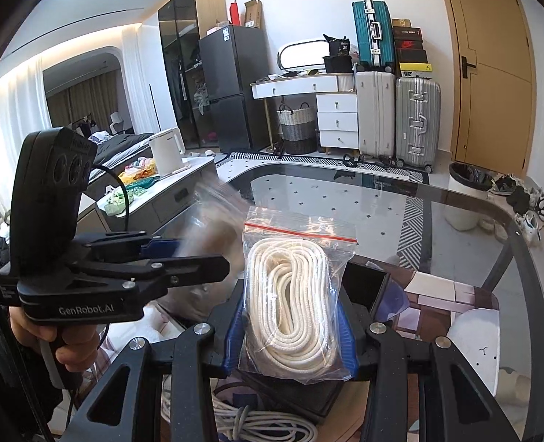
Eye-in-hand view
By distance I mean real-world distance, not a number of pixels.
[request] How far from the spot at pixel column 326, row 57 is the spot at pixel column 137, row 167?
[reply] 160.0 centimetres
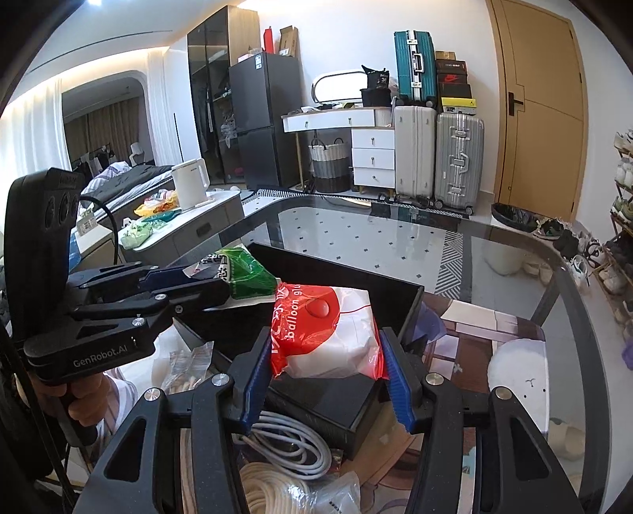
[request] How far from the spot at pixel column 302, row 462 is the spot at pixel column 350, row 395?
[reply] 7.1 centimetres
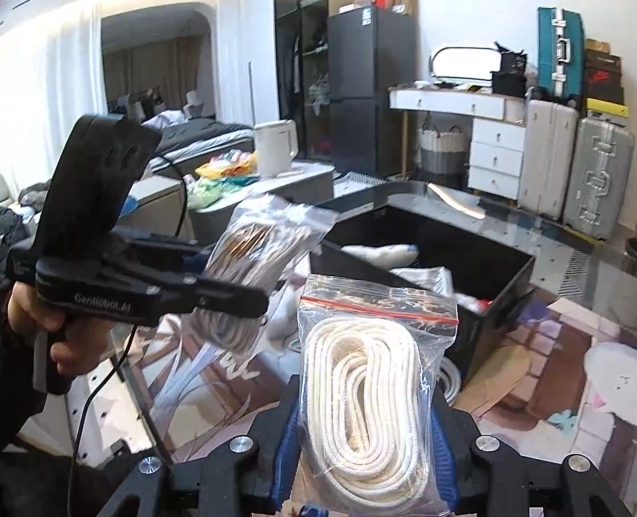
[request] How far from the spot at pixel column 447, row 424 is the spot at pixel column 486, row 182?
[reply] 207.3 centimetres
